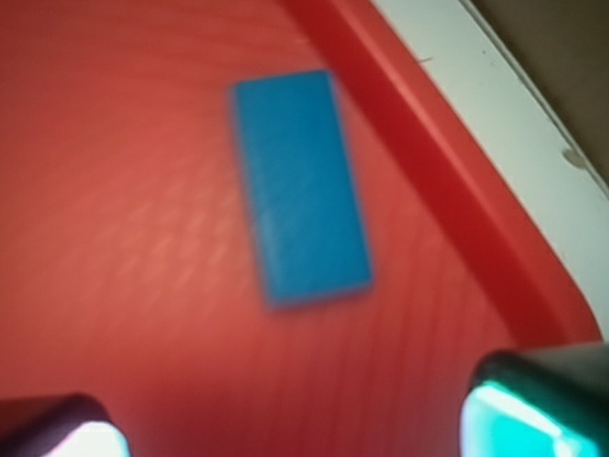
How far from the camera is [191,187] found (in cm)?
13.5

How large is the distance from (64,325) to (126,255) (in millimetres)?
26

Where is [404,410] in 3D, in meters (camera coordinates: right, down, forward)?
(0.029, 0.053, 0.130)

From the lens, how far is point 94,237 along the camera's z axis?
0.129m

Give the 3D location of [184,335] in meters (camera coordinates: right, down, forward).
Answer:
(-0.034, 0.030, 0.127)

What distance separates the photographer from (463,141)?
0.424 ft

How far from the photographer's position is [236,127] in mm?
126

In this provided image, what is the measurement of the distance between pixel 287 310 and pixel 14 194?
0.086 meters

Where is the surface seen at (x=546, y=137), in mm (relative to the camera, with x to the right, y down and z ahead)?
(82, -31, 155)

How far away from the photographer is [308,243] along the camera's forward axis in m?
0.121

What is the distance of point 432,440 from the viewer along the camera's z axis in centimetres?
12.9

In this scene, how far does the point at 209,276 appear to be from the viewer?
13.1 cm

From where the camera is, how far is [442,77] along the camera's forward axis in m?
0.155

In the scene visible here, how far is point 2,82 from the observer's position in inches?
5.31

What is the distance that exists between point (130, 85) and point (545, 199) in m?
0.137

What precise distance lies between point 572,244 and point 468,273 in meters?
0.041

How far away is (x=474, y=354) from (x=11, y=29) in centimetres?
17.3
